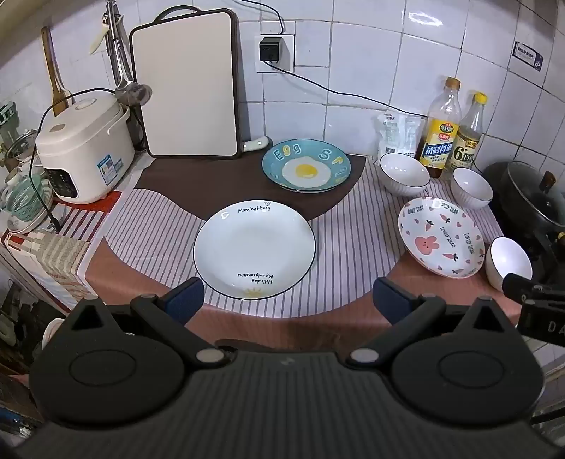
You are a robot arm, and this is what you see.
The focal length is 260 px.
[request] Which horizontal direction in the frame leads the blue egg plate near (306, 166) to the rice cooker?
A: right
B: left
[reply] B
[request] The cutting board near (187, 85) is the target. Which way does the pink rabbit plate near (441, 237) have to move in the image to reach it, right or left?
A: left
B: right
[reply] A
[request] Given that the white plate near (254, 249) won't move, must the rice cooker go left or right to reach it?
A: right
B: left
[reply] A
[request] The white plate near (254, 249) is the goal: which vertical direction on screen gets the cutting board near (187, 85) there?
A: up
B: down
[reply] B
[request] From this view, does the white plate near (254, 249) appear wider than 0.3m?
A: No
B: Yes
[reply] A
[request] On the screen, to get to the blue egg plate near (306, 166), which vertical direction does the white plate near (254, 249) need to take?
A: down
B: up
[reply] B
